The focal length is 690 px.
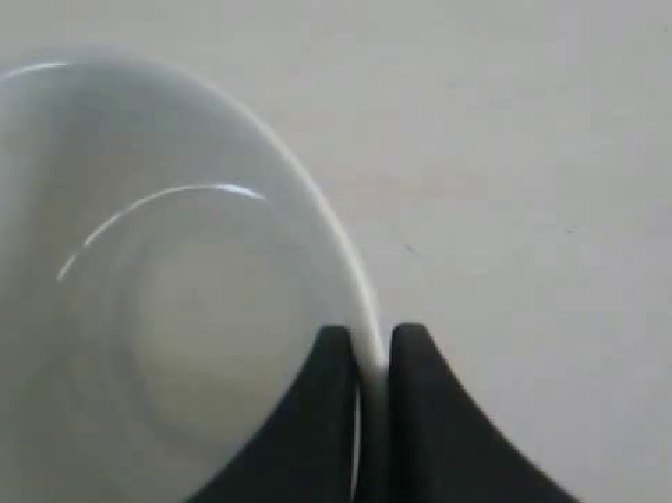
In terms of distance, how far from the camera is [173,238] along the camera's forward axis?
0.157 m

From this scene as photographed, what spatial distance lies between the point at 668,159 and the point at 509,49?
0.069 metres

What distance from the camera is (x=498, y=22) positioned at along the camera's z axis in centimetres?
24.9

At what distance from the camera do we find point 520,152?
0.248 meters

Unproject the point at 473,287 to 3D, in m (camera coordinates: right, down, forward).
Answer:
(0.051, 0.013, 0.254)

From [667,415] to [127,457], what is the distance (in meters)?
0.177

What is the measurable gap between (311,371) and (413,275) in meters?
0.165

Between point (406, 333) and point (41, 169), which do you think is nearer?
point (406, 333)

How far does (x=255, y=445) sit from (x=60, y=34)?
269 mm

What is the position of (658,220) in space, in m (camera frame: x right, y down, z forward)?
(0.113, -0.011, 0.236)

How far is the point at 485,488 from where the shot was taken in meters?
0.070

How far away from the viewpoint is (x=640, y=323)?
0.782 feet

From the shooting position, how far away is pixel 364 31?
263 mm

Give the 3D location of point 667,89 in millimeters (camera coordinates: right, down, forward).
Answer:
(117, -57, 234)

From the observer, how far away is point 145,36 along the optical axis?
0.288 meters

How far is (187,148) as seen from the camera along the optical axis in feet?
0.498

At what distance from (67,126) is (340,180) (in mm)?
132

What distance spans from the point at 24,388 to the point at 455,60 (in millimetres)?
179

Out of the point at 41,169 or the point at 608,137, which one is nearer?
the point at 41,169

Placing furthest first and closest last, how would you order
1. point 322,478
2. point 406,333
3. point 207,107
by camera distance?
1. point 207,107
2. point 406,333
3. point 322,478

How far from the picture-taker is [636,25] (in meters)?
0.236

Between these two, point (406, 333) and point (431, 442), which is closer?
point (431, 442)

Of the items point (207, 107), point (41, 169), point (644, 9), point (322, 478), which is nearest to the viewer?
point (322, 478)
